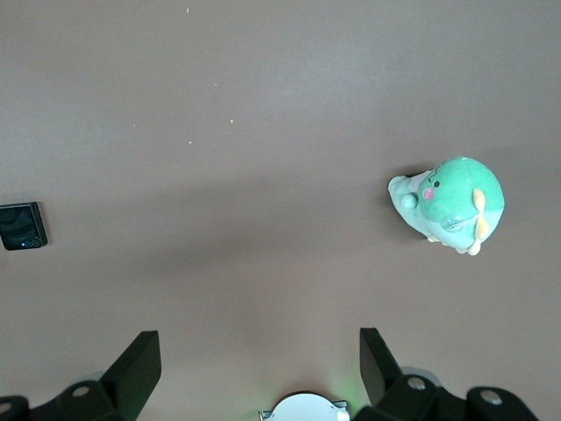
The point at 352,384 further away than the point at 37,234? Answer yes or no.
Yes
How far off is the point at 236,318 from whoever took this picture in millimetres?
Looks like 665 millimetres.
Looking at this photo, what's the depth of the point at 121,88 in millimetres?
I'd say 558 millimetres.
